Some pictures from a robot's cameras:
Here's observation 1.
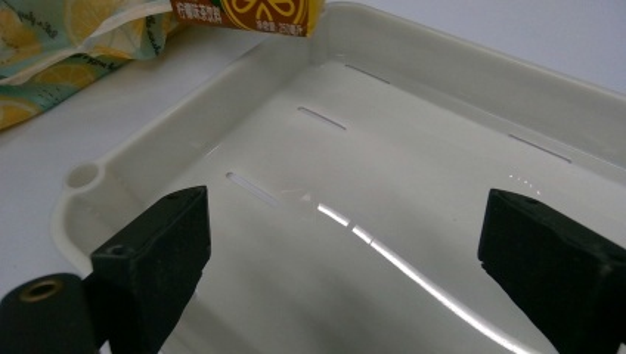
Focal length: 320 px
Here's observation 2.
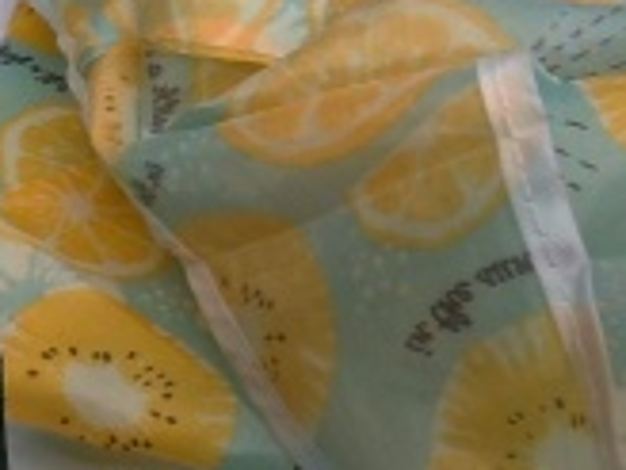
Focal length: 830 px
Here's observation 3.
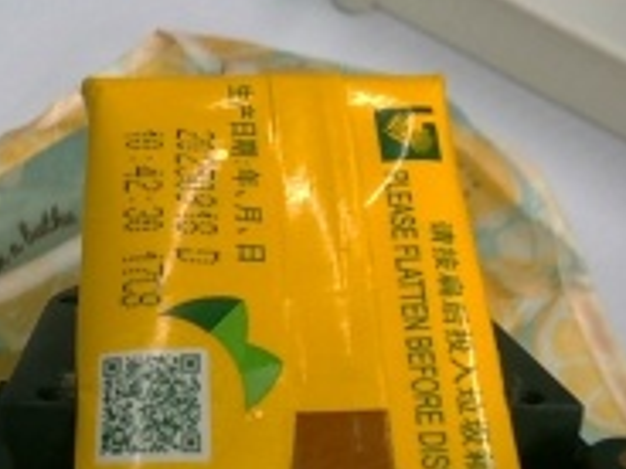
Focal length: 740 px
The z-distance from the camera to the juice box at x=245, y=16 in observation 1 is 6 inches.
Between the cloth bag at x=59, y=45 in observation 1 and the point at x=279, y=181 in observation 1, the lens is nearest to the point at x=279, y=181 in observation 1.
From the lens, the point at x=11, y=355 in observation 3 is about 6 inches away.
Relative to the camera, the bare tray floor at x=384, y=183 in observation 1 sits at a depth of 7 inches.
